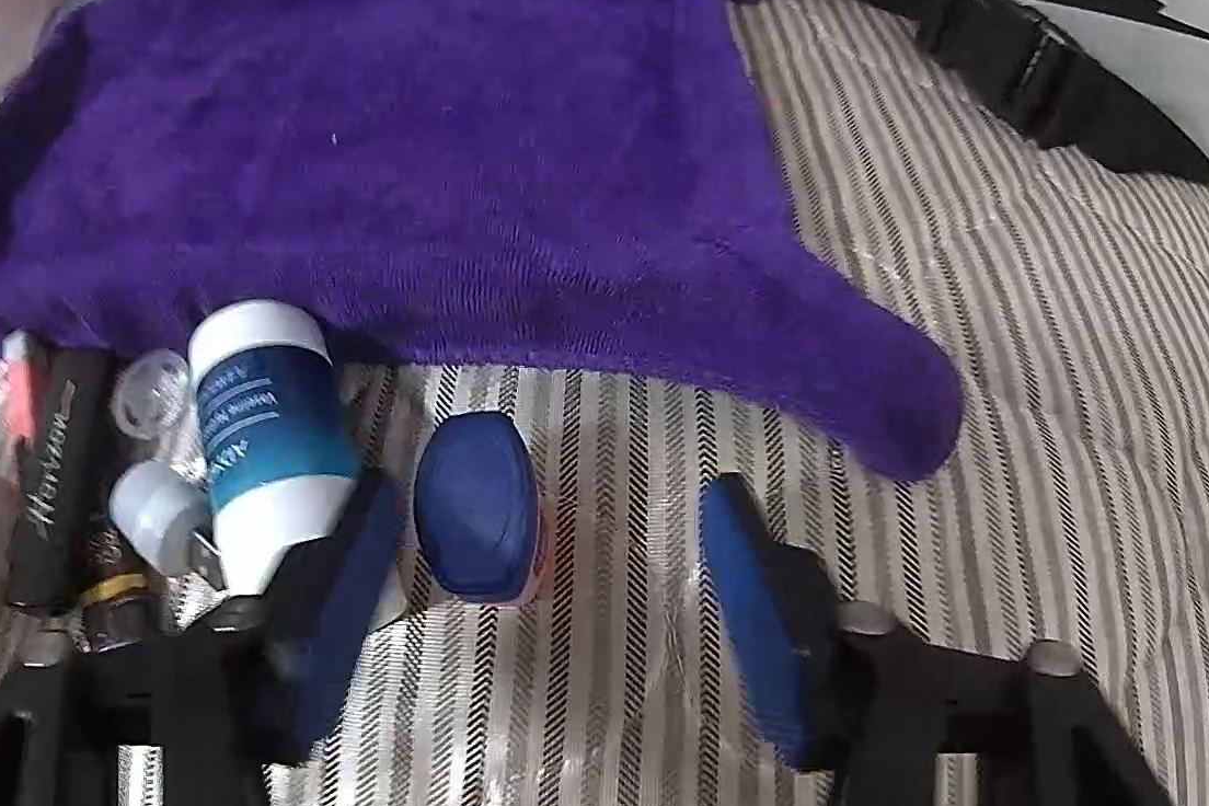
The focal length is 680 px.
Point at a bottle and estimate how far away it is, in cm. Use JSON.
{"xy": [269, 435], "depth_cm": 12.8}
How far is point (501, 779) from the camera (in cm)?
11.3
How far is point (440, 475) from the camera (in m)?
0.121
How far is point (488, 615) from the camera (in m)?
0.135
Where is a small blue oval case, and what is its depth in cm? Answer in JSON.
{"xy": [478, 506], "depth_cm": 11.7}
